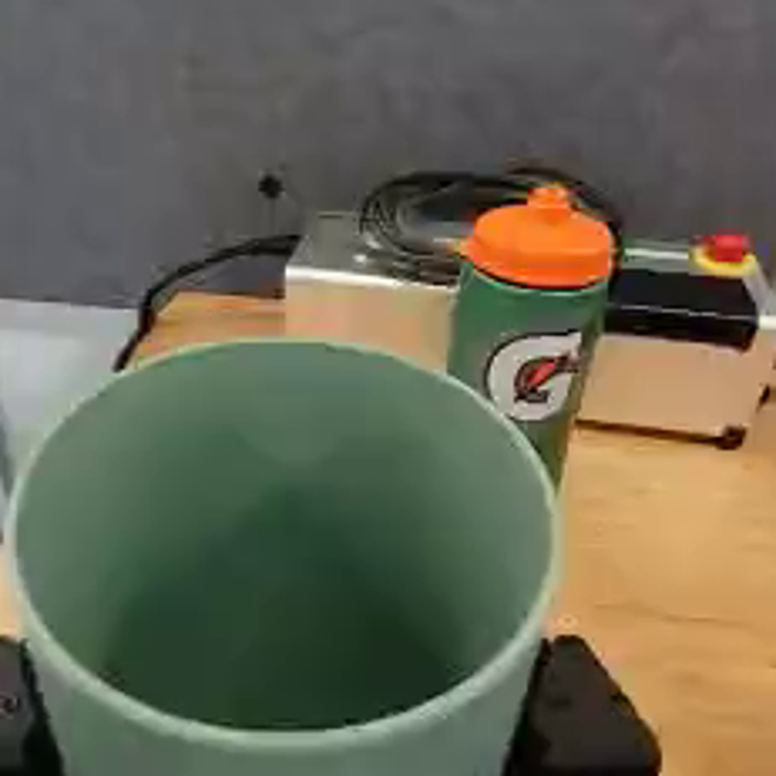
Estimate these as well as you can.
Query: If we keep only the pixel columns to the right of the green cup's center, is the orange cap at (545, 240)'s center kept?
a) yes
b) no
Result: a)
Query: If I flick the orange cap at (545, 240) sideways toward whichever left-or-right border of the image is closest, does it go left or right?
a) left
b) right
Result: b)
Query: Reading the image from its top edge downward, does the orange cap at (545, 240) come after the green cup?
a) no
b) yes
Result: a)
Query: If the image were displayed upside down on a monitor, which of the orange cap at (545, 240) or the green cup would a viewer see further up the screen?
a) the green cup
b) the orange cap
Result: a)
